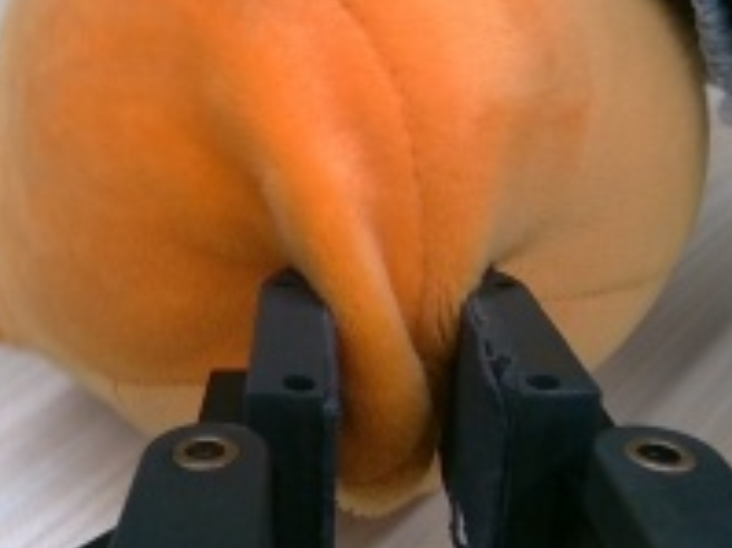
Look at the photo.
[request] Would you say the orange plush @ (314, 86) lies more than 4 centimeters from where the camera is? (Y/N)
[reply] Y
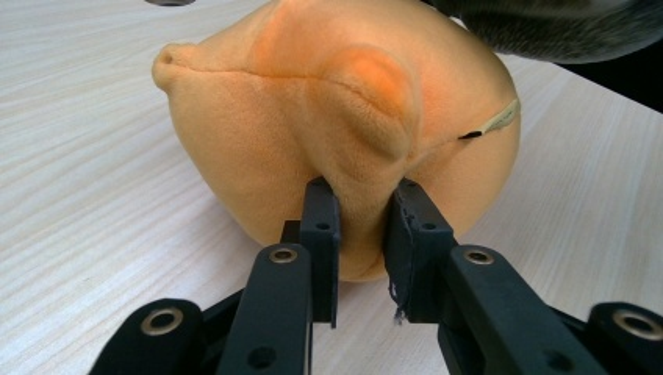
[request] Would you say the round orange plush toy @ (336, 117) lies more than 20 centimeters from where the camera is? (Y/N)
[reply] N
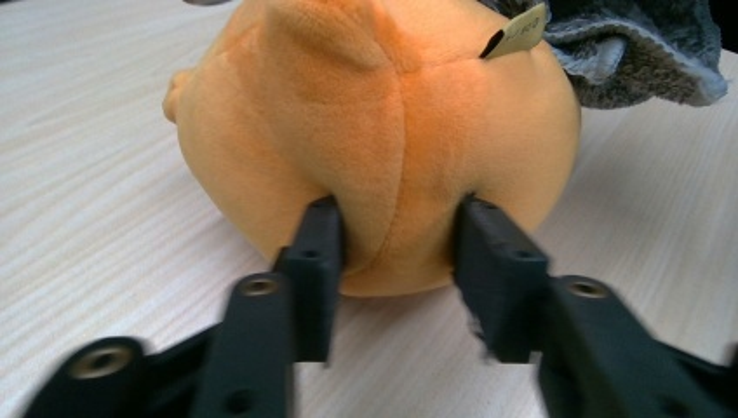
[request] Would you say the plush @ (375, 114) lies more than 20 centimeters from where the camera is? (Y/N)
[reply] N
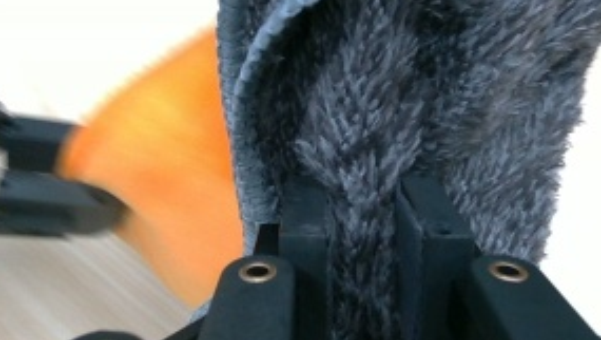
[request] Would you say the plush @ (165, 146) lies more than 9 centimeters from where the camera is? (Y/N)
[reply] Y
